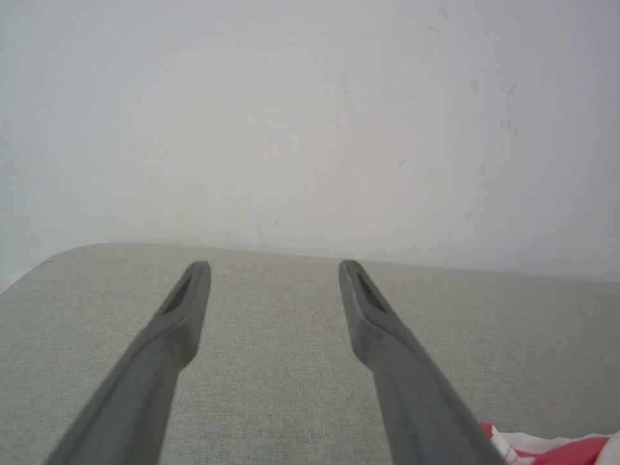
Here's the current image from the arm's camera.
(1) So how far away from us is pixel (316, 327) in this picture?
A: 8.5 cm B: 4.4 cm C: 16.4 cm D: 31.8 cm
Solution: D
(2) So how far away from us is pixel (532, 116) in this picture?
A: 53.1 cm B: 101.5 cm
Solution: A
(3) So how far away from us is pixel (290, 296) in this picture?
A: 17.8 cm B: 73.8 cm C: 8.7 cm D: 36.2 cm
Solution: D
